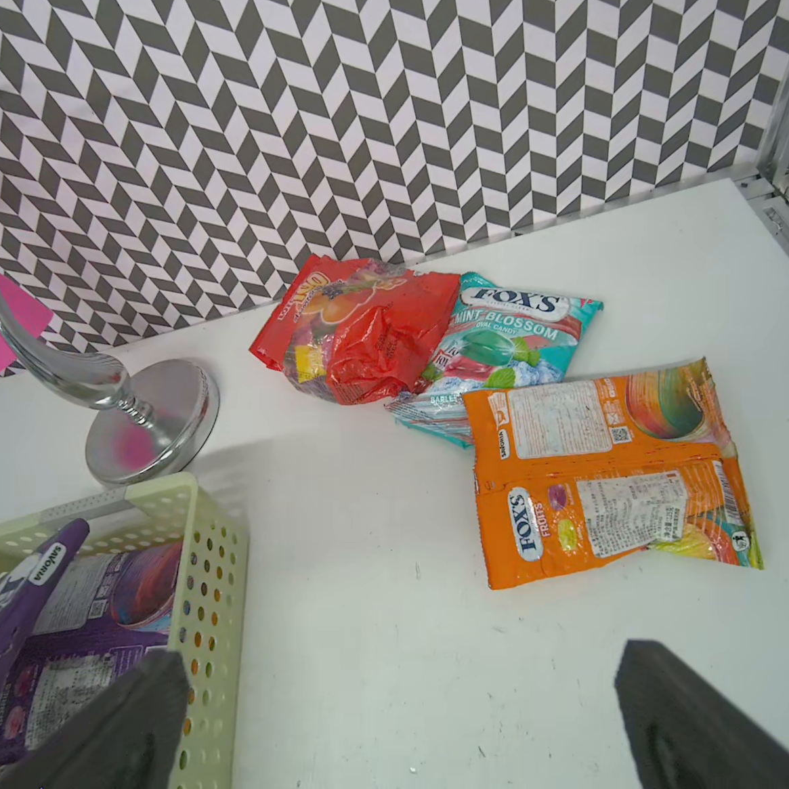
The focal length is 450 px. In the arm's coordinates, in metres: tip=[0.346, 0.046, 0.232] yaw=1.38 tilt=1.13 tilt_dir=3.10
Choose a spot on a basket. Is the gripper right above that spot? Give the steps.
Basket: at (212, 518)
Going straight down, the gripper lands at: (481, 727)
Error right in the picture ~ -0.174 m
Error up in the picture ~ 0.118 m
Picture right, in the arm's axes = (cos(yaw), sin(yaw)) = (cos(1.38), sin(1.38)) = (0.190, 0.982)
Picture up, in the arm's axes = (-sin(yaw), cos(yaw)) = (-0.982, 0.190)
Move = error right * picture right + error up * picture up = -0.174 * (0.190, 0.982) + 0.118 * (-0.982, 0.190) = (-0.149, -0.148) m
Target = tip + move = (0.346, 0.046) + (-0.149, -0.148) = (0.197, -0.102) m
Length of the move = sqrt((-0.149)**2 + (-0.148)**2) = 0.210 m
Lined up (within 0.02 m)? 0.210 >= 0.02, so no
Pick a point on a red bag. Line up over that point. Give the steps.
Red bag: at (357, 334)
Going straight down, the gripper lands at: (481, 727)
Error right in the picture ~ -0.062 m
Error up in the picture ~ 0.257 m
Picture right, in the arm's axes = (cos(yaw), sin(yaw)) = (cos(1.38), sin(1.38)) = (0.190, 0.982)
Picture up, in the arm's axes = (-sin(yaw), cos(yaw)) = (-0.982, 0.190)
Move = error right * picture right + error up * picture up = -0.062 * (0.190, 0.982) + 0.257 * (-0.982, 0.190) = (-0.264, -0.012) m
Target = tip + move = (0.346, 0.046) + (-0.264, -0.012) = (0.082, 0.034) m
Length of the move = sqrt((-0.264)**2 + (-0.012)**2) = 0.264 m
Lined up before the move (within 0.02 m)? 0.264 >= 0.02, so no
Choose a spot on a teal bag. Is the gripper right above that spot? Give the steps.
Teal bag: at (512, 329)
Going straight down, the gripper lands at: (481, 727)
Error right in the picture ~ 0.065 m
Error up in the picture ~ 0.260 m
Picture right, in the arm's axes = (cos(yaw), sin(yaw)) = (cos(1.38), sin(1.38)) = (0.190, 0.982)
Picture up, in the arm's axes = (-sin(yaw), cos(yaw)) = (-0.982, 0.190)
Move = error right * picture right + error up * picture up = 0.065 * (0.190, 0.982) + 0.260 * (-0.982, 0.190) = (-0.243, 0.113) m
Target = tip + move = (0.346, 0.046) + (-0.243, 0.113) = (0.103, 0.159) m
Length of the move = sqrt((-0.243)**2 + 0.113**2) = 0.268 m
Lined up (within 0.02 m)? 0.268 >= 0.02, so no
